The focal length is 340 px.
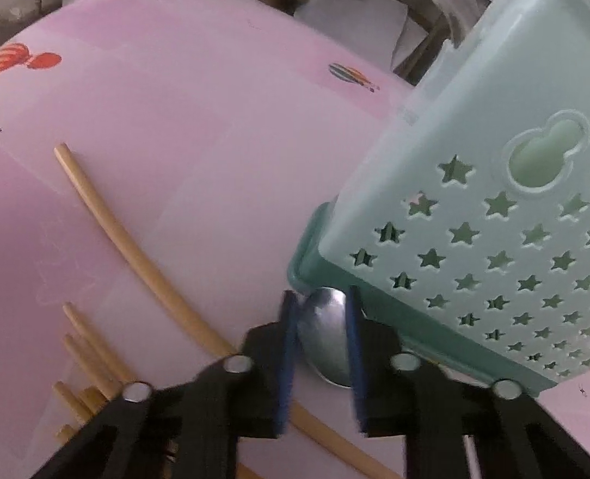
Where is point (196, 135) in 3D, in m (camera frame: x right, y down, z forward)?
(-0.050, -0.051, 0.157)

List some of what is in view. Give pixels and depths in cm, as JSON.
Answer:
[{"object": "holder", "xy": [513, 185], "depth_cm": 7.6}, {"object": "metal spoon", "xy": [325, 334], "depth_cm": 11.6}]

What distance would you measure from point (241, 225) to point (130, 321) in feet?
0.203

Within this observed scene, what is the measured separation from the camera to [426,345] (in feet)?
0.457

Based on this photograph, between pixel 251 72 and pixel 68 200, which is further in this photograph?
pixel 251 72

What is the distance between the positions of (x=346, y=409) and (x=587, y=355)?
12.8 centimetres

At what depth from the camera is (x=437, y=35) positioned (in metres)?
1.230

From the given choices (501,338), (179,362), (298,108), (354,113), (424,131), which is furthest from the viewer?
(354,113)

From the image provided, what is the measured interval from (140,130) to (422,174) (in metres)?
0.129

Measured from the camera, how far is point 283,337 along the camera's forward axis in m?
0.092

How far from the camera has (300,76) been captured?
23.5cm

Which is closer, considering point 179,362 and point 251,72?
point 179,362

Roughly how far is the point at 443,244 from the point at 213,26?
247 millimetres

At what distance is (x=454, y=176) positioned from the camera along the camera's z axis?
0.268 feet

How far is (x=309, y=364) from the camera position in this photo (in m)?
0.116

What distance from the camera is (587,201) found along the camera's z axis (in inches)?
2.66

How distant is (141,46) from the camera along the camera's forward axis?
0.178m

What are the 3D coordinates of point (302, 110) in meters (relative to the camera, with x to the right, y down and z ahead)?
(0.004, -0.085, 0.209)
